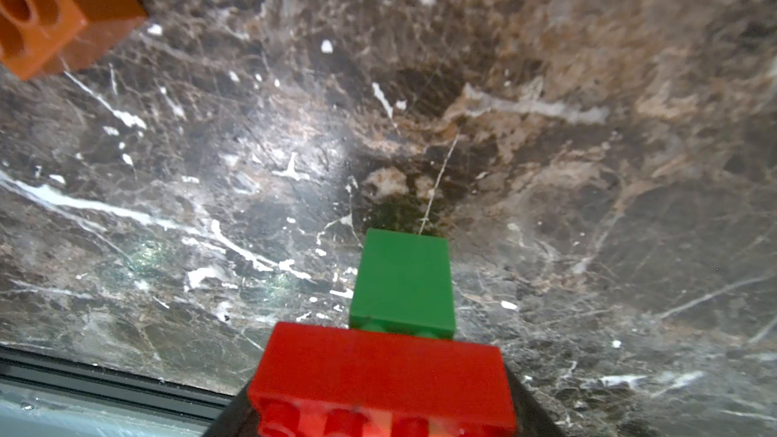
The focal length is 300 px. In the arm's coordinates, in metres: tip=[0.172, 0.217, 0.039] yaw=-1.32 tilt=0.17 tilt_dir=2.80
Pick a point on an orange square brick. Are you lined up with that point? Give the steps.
Orange square brick: at (49, 8)
Spot straight below the gripper: (384, 380)
Gap right in the picture ≈ -0.079 m
Gap up in the picture ≈ 0.093 m
Picture right, in the arm's axes = (cos(yaw), sin(yaw)) = (cos(-1.32), sin(-1.32)) = (0.248, -0.969)
Picture up, in the arm's axes = (-sin(yaw), cos(yaw)) = (0.969, 0.248)
Move = gap right × picture right + gap up × picture up = -0.079 × (0.248, -0.969) + 0.093 × (0.969, 0.248) = (0.071, 0.100) m
New position = tip + move = (0.172, 0.217) + (0.071, 0.100) = (0.243, 0.317) m
Length of the move = √(0.071² + 0.100²) = 0.123 m
Lined up (within 0.02 m)? 0.123 ≥ 0.02, so no
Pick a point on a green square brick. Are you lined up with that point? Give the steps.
Green square brick: at (401, 301)
Spot straight below the gripper: (384, 380)
Gap right in the picture ≈ 0.005 m
Gap up in the picture ≈ 0.023 m
Picture right, in the arm's axes = (cos(yaw), sin(yaw)) = (cos(-1.32), sin(-1.32)) = (0.248, -0.969)
Picture up, in the arm's axes = (-sin(yaw), cos(yaw)) = (0.969, 0.248)
Move = gap right × picture right + gap up × picture up = 0.005 × (0.248, -0.969) + 0.023 × (0.969, 0.248) = (0.024, 0.001) m
New position = tip + move = (0.172, 0.217) + (0.024, 0.001) = (0.196, 0.218) m
Length of the move = √(0.024² + 0.001²) = 0.024 m
Lined up (within 0.02 m)? 0.024 ≥ 0.02, so no
